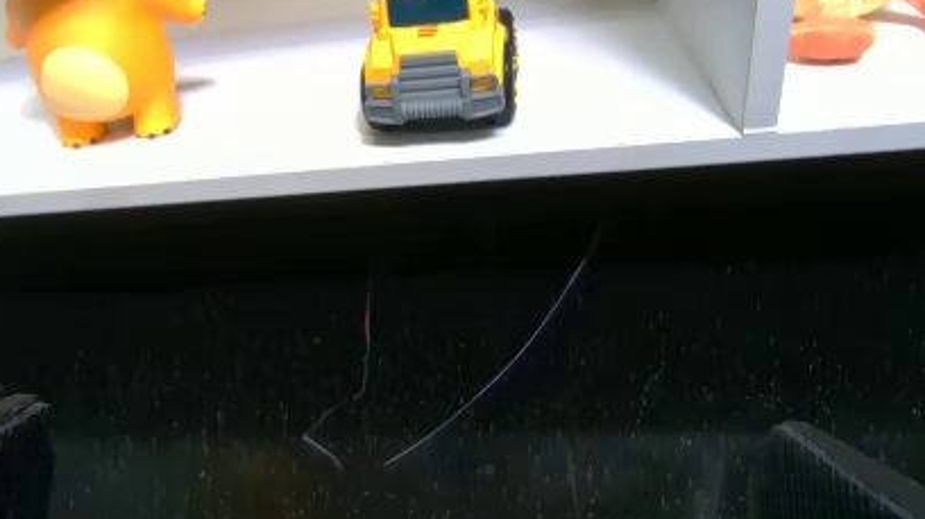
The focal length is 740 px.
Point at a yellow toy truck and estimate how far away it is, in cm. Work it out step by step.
Pixel: (440, 62)
Endpoints: (372, 27), (513, 27)
Apparent size = 513 - 372 = 141 px
Actual size ≈ 5.8 cm
Depth = focal length * actual size / apparent size = 740 * 5.8 / 141 = 30.4 cm
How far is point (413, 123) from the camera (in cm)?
32.1
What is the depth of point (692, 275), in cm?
35.2
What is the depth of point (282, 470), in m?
0.290
